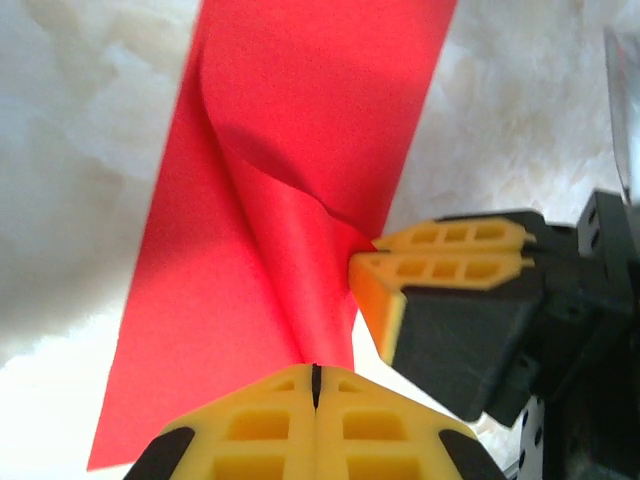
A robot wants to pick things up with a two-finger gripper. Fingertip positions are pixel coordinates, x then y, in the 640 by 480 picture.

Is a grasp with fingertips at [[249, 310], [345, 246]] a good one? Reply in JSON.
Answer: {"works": true}

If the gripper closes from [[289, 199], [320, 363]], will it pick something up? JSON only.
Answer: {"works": false, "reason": "finger_hits_object"}

